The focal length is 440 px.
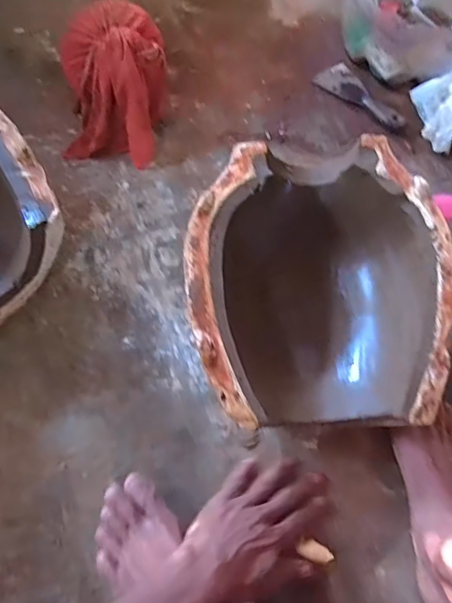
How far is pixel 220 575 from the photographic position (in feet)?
1.321

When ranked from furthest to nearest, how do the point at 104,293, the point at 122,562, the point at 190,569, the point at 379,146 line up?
the point at 104,293 > the point at 379,146 > the point at 122,562 > the point at 190,569

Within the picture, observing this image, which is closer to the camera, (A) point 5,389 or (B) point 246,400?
(B) point 246,400

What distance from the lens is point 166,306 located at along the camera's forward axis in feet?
2.011

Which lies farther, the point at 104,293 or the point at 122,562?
the point at 104,293

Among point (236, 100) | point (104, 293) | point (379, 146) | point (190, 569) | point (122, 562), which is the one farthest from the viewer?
point (236, 100)

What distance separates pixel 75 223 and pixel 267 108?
37.4cm

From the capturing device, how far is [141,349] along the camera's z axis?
1.937 ft

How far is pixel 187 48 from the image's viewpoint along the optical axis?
0.797 m

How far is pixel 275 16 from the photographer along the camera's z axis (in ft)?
2.755

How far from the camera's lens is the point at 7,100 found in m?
0.781

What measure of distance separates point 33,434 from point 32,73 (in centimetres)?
59.6

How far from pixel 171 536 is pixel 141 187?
1.579ft

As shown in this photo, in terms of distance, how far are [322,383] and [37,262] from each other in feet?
1.226

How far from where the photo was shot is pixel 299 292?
560mm

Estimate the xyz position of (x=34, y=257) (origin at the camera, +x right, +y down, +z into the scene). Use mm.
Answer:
(-229, -53, 530)

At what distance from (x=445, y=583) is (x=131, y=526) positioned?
1.054 ft

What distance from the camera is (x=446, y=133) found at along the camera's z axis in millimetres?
698

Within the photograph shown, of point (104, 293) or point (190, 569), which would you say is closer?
point (190, 569)

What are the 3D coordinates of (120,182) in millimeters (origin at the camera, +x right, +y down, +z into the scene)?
(-164, -185, 688)

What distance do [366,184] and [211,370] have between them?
0.292 metres

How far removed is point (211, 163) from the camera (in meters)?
0.711

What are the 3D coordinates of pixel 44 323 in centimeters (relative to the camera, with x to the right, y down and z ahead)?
(-24.3, 2.9, 59.6)
